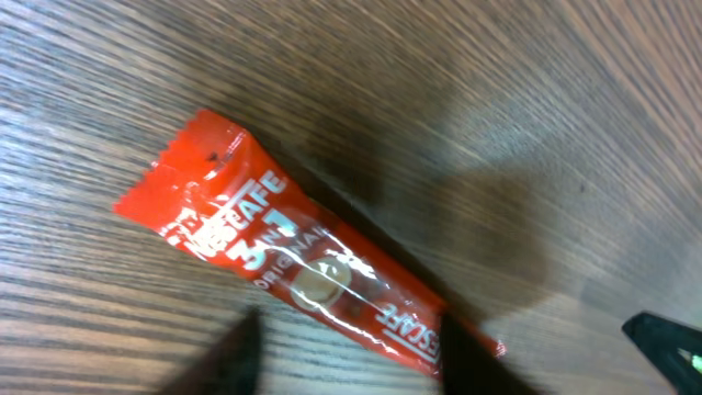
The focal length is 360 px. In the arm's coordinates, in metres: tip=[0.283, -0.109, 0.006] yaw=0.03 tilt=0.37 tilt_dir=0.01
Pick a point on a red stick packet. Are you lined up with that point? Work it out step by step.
Red stick packet: at (217, 199)
Going straight down, the gripper lands at: (335, 299)
Offset right in the picture ~ -0.027 m
Offset up in the picture ~ 0.038 m
Picture right, in the arm's axes = (cos(yaw), sin(yaw)) = (cos(0.03), sin(0.03)) = (1.000, 0.030)
Picture up, in the arm's axes = (-sin(yaw), cos(yaw)) = (-0.030, 1.000)
Move = offset right * picture right + offset up * picture up = -0.027 * (1.000, 0.030) + 0.038 * (-0.030, 1.000) = (-0.028, 0.037) m
New position = tip + move = (0.283, -0.109) + (-0.028, 0.037) = (0.255, -0.072) m
Distance to move = sqrt((-0.028)**2 + 0.037**2) = 0.046 m
Lined up (within 0.02 m)? 0.046 >= 0.02, so no
